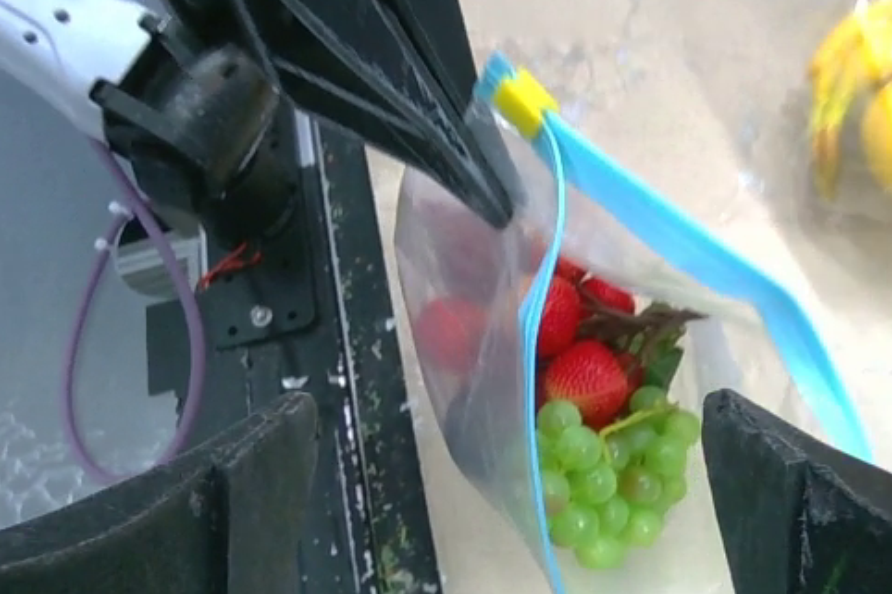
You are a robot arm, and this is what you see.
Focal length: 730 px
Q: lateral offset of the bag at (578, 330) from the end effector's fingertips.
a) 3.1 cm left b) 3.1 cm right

b

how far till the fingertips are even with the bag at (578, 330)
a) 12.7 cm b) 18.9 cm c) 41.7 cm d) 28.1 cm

a

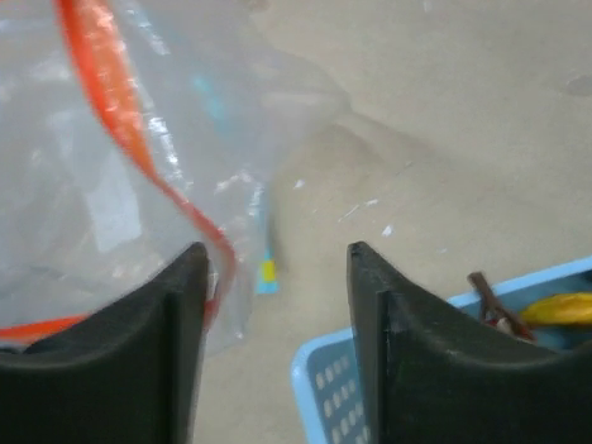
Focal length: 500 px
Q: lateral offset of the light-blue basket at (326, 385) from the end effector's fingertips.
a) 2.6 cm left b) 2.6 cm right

b

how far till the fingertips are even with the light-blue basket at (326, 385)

1.0 cm.

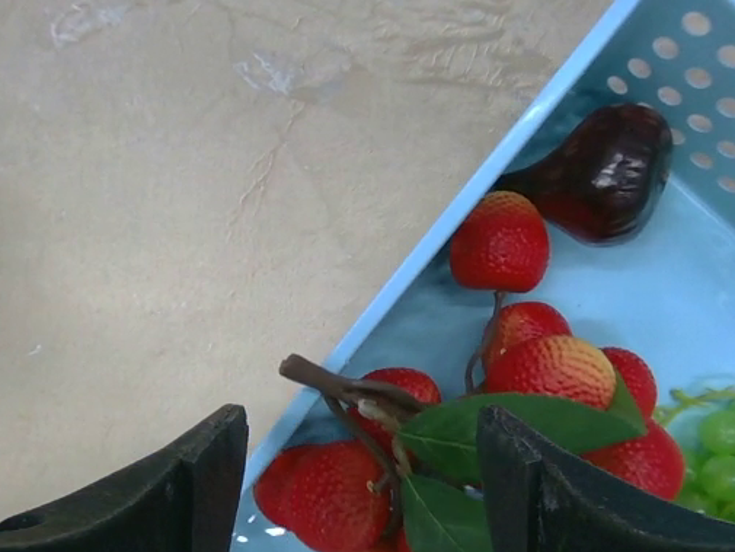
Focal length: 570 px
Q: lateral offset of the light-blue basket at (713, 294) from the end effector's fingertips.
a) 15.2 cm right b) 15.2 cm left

a

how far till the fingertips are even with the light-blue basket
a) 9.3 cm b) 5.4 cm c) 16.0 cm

a

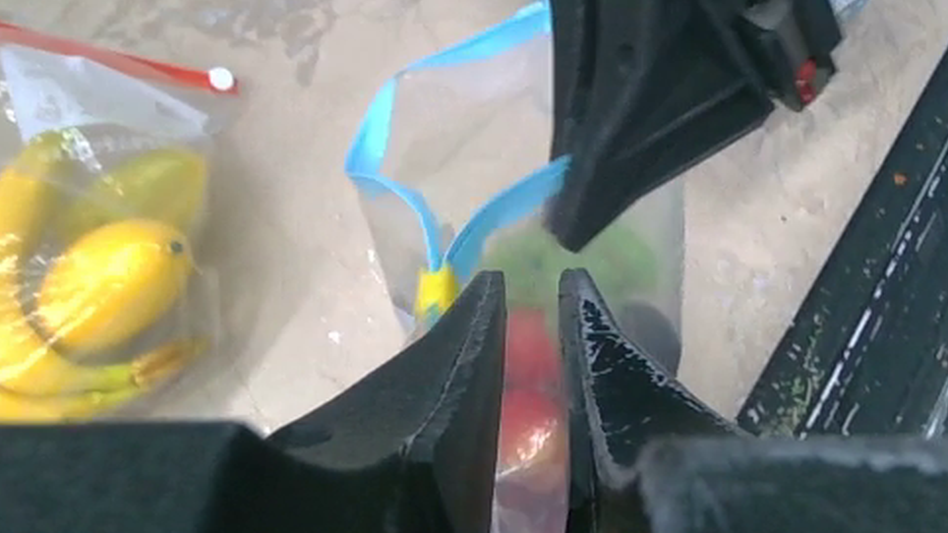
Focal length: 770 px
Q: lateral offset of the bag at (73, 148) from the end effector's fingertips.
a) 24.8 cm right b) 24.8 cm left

b

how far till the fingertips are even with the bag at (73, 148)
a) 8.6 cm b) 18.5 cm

b

